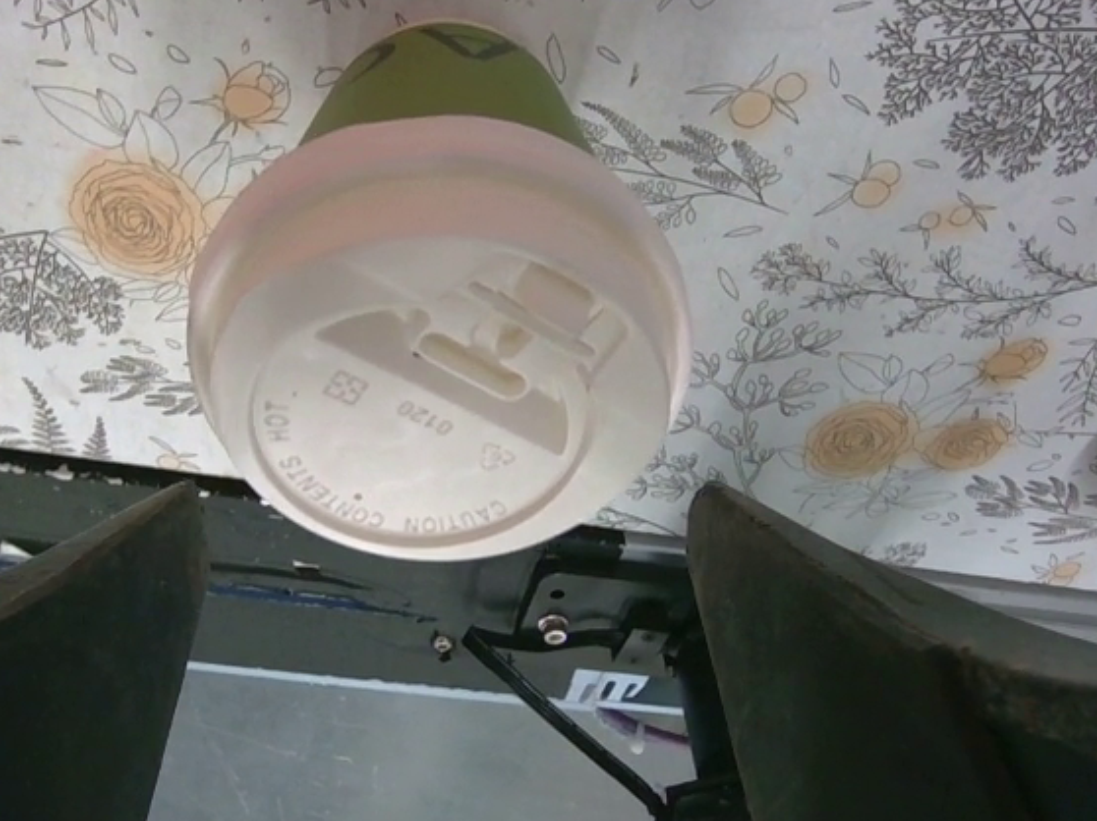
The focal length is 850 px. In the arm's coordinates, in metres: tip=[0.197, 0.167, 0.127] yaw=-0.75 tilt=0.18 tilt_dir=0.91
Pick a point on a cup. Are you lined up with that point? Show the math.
Cup: pixel (439, 317)
Going straight down, the gripper lands at: (446, 473)
Offset right in the image ≈ -0.002 m
Offset up in the image ≈ 0.035 m
Image right, in the arm's axes = (cos(yaw), sin(yaw)) = (cos(-0.75), sin(-0.75)) = (0.732, -0.682)
Image up, in the arm's axes = (-sin(yaw), cos(yaw)) = (0.682, 0.732)
Move = offset right × image right + offset up × image up = -0.002 × (0.732, -0.682) + 0.035 × (0.682, 0.732) = (0.022, 0.027) m
Target = tip + move = (0.197, 0.167) + (0.022, 0.027) = (0.219, 0.194) m
Length of the move = √(0.022² + 0.027²) = 0.035 m
Lined up (within 0.02 m)? 0.035 ≥ 0.02, so no
